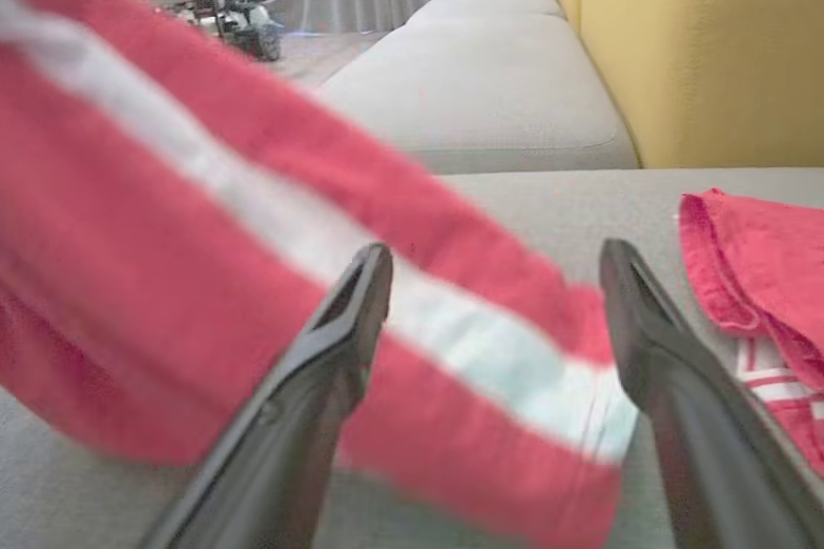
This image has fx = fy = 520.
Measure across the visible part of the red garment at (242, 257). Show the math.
Real size ≈ 17.1 cm
Opposite edges: (128, 455), (329, 109)
Size in the image = √((329 − 128)² + (455 − 109)²) = 400 px
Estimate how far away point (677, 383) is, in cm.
7.3
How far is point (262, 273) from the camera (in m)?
0.177
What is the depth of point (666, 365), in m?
0.077
